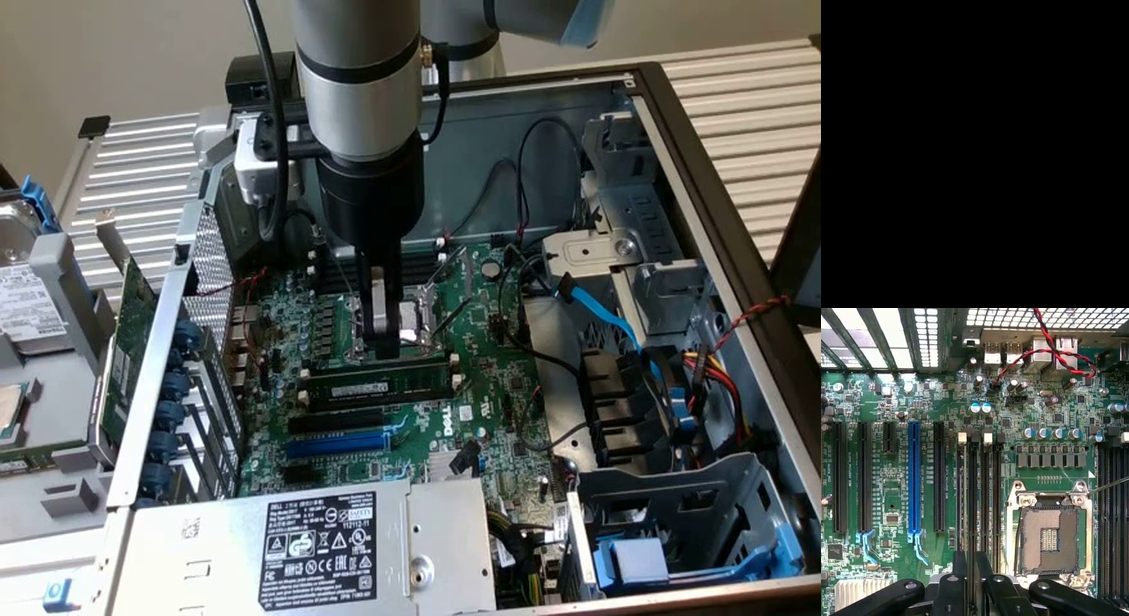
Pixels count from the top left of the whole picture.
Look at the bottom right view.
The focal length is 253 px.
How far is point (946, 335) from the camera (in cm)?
15.5
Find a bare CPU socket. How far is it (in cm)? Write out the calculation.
Location: (1049, 539)
Edge pixels: (1049, 508), (1049, 574)
Size in the image = 574 - 508 = 66 px
Actual size ~ 5.7 cm
Depth = focal length * actual size / size in the image = 253 * 5.7 / 66 = 21.9 cm
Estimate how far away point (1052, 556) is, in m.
0.22
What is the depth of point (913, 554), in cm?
21.4
